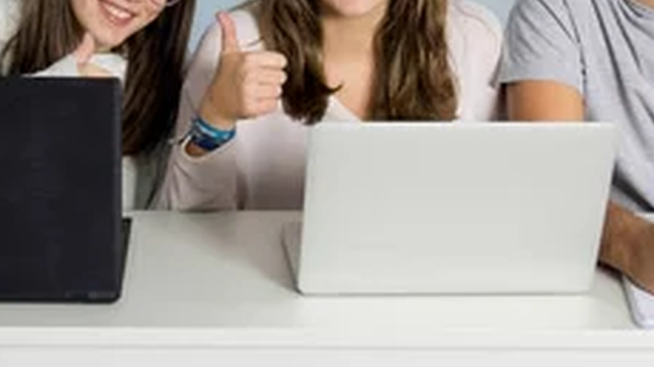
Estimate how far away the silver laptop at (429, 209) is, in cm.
152.1
